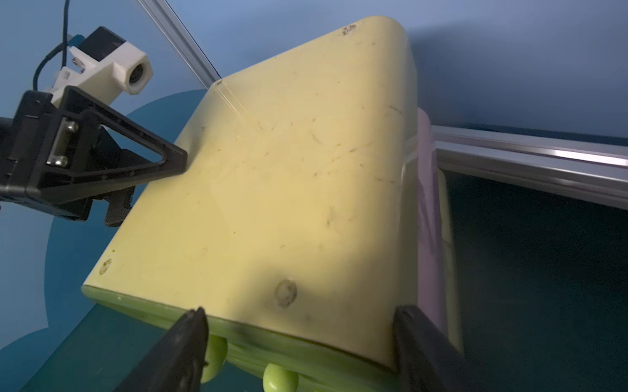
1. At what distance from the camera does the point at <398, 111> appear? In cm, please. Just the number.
14.9
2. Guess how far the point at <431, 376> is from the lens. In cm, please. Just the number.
8.0
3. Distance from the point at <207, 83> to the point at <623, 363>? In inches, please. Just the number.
27.5
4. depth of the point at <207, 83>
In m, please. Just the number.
0.619
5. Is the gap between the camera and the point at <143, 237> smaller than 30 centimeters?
yep
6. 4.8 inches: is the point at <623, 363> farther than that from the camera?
yep
